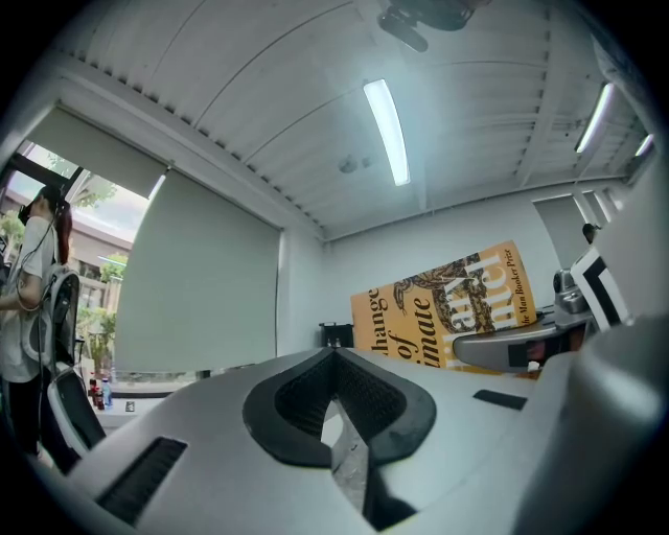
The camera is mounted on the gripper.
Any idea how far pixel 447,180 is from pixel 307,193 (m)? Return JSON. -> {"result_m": 2.16}
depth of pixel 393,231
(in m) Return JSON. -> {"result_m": 2.70}
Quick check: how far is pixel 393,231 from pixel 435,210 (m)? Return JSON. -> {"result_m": 0.85}
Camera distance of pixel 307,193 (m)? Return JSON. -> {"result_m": 2.22}
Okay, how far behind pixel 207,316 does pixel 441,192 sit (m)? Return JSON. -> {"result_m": 0.89}
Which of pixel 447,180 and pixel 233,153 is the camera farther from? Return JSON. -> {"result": "pixel 447,180"}
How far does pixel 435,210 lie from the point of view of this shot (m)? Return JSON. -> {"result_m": 2.42}
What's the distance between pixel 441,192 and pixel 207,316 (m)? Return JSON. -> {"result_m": 3.60}
